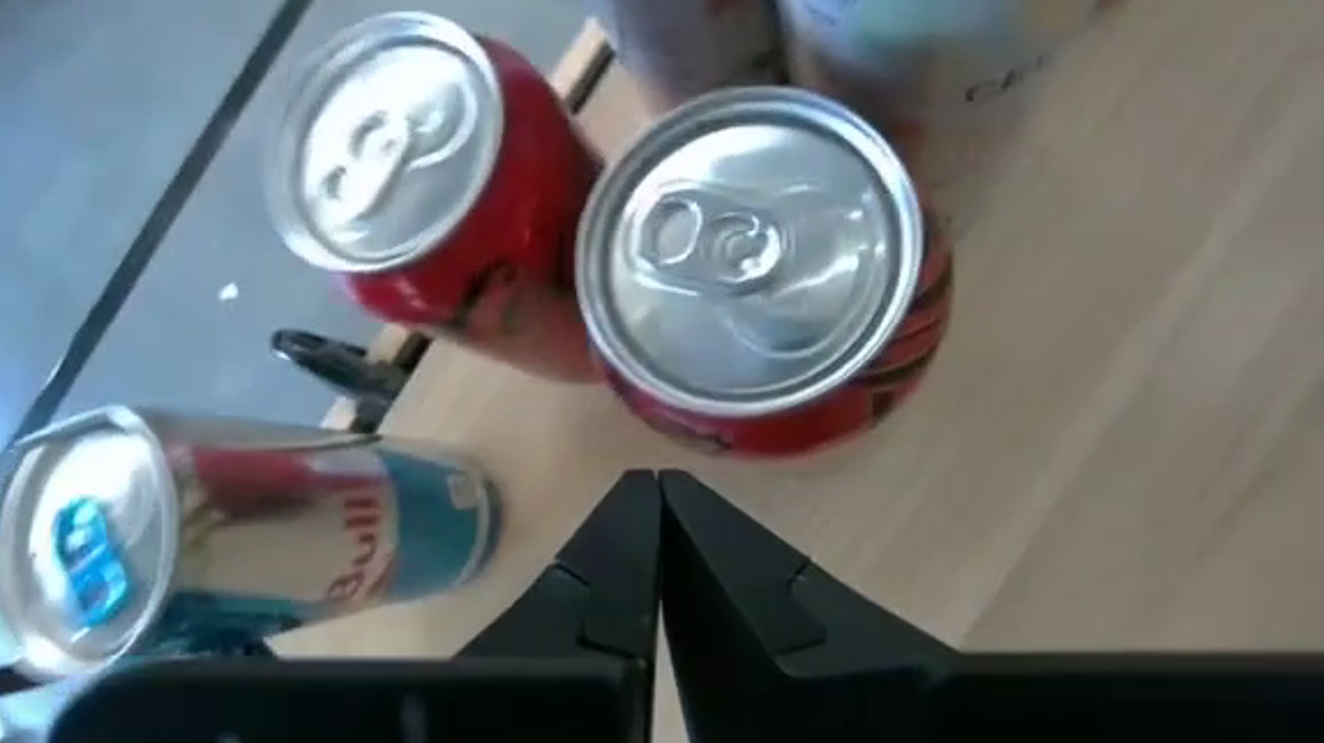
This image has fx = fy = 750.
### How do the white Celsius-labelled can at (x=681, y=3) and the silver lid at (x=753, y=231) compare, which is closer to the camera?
the silver lid

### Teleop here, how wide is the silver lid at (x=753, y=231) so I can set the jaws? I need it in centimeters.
5.3cm

